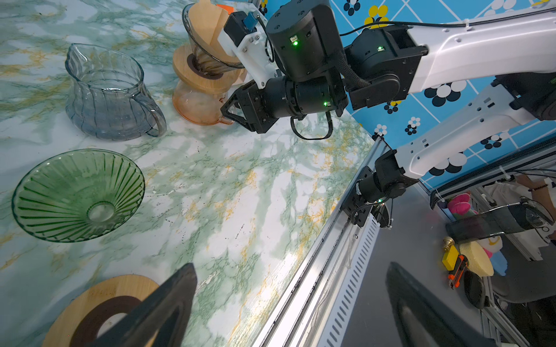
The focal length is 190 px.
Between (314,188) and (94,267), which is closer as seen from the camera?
(94,267)

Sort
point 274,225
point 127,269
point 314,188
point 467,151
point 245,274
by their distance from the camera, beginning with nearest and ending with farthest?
1. point 127,269
2. point 245,274
3. point 274,225
4. point 314,188
5. point 467,151

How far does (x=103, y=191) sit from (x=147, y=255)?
0.317 ft

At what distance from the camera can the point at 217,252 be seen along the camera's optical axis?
12.04 inches

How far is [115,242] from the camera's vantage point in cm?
25.4

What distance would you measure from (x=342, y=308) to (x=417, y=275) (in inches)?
10.55

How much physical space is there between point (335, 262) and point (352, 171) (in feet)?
0.853

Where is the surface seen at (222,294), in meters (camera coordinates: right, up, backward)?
(-0.099, -0.183, -0.284)

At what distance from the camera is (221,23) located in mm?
314

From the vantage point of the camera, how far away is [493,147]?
59.5 cm

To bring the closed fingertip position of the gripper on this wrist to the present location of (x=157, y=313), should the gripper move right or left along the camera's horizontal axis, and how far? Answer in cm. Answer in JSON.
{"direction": "left", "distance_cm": 4.7}

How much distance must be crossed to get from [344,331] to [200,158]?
39.2 centimetres

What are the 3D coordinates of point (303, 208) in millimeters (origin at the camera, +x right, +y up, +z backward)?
(31, -99, -428)

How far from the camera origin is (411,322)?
0.259 feet

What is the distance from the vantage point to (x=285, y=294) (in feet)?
1.071

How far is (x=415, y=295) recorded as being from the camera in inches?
2.90

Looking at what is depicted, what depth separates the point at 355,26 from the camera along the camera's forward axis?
0.664 m

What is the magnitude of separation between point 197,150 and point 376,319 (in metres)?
0.465

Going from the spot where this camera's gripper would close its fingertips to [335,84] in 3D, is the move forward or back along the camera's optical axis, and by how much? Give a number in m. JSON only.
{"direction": "forward", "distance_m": 0.148}

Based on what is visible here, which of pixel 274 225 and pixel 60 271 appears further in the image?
pixel 274 225

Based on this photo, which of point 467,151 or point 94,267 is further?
point 467,151

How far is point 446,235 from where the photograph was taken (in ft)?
2.176

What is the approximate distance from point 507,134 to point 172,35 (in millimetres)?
950

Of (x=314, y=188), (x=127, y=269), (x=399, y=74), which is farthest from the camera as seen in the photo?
(x=314, y=188)

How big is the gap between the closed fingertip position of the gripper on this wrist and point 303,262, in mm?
305

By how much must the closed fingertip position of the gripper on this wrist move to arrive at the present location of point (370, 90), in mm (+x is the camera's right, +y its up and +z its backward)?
(92, 125, -127)

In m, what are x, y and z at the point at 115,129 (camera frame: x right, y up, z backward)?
(-0.256, 0.042, -0.284)
